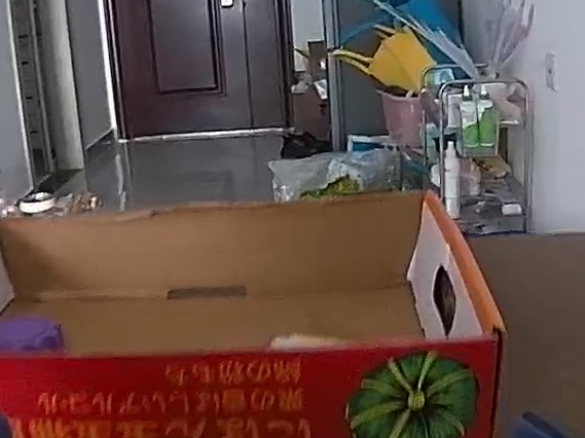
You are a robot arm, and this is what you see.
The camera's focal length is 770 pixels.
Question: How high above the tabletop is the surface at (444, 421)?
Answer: 29mm

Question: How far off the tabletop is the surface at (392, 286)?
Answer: 0mm

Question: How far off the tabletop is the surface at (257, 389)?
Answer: 51mm

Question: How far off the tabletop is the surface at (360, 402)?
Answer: 42mm

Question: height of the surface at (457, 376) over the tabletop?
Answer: 53mm

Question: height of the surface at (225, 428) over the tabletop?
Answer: 30mm

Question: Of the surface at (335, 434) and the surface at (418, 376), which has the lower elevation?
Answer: the surface at (335, 434)

